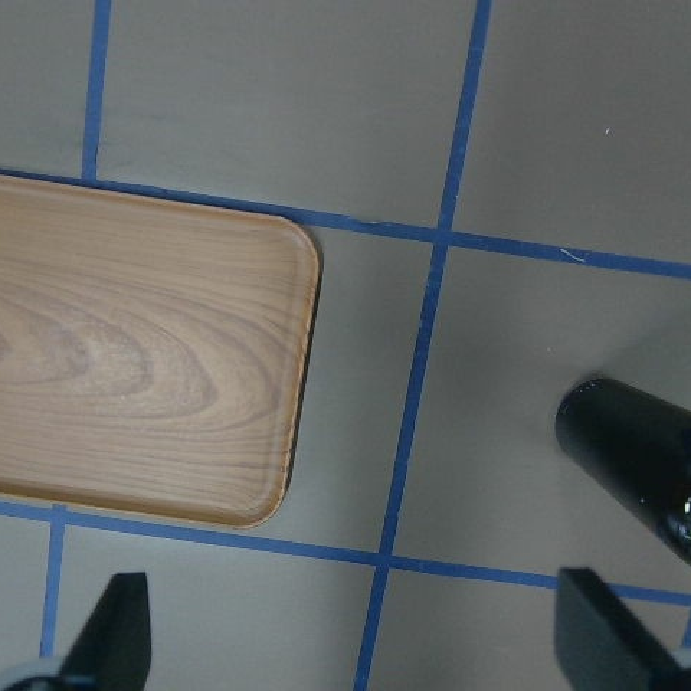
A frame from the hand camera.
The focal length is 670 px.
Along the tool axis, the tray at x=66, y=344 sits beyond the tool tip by 12.2 inches.
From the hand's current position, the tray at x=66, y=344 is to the left.
